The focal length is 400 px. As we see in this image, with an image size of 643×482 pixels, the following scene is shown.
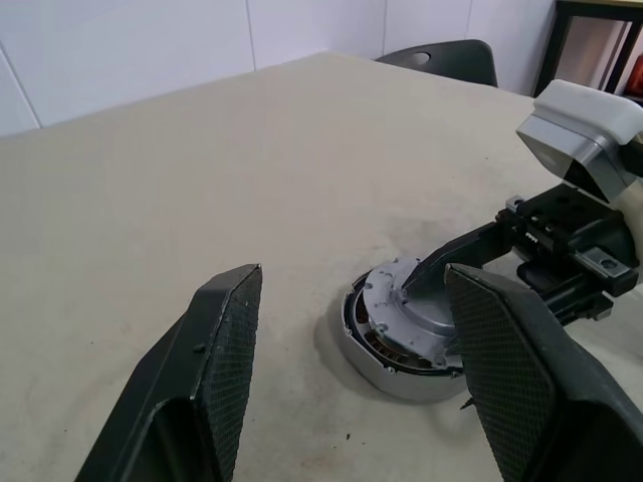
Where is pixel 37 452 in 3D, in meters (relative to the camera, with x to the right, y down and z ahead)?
(-0.143, 0.107, 0.198)

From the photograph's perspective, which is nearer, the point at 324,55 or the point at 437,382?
the point at 437,382

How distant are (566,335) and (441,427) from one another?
0.158m

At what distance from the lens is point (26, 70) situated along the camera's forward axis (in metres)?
0.546

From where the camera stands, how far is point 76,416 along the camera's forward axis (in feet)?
0.696

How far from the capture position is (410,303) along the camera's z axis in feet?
0.723

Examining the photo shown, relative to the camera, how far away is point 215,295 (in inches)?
3.05

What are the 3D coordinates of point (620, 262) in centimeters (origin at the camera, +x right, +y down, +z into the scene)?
(13.8, 1.0, 18.2)

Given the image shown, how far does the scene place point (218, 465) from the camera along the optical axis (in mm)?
66

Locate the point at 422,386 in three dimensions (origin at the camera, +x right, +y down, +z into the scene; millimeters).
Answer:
(52, 74, 203)

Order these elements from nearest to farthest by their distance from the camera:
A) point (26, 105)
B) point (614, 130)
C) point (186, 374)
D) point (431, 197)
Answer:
point (186, 374)
point (614, 130)
point (431, 197)
point (26, 105)

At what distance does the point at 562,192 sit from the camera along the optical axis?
20.9 cm

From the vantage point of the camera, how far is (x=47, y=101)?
57.8cm

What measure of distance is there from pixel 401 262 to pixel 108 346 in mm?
193

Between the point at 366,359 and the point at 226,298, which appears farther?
the point at 366,359

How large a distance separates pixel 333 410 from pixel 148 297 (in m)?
0.155

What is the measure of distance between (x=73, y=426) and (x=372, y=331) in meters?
0.166

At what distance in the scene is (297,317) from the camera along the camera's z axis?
26.2cm

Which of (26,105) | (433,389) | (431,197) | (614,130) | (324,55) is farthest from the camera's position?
(324,55)

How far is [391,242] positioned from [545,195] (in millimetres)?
129

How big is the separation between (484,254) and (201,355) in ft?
0.664

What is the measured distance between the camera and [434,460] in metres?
0.188

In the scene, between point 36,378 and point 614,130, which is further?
point 36,378
